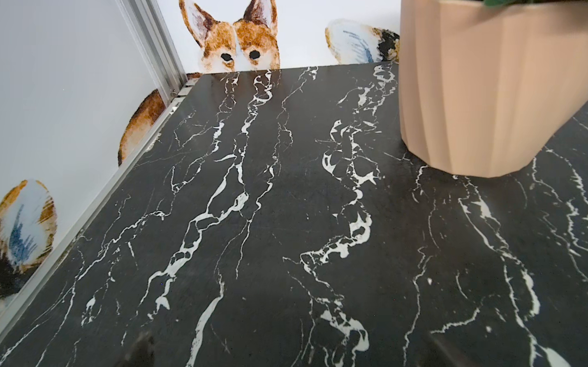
Which is closer to the camera if you compare the spot at (296, 222) and the spot at (378, 302)?
The spot at (378, 302)
I need to know if the spot at (280, 62) is closer than 200 mm to the camera. Yes or no?
No
Camera-wise, the spot at (57, 169) or the spot at (270, 319), which is closer?
The spot at (270, 319)
Of the spot at (237, 354) and the spot at (233, 193), is the latter farther from the camera? Yes or no?
Yes
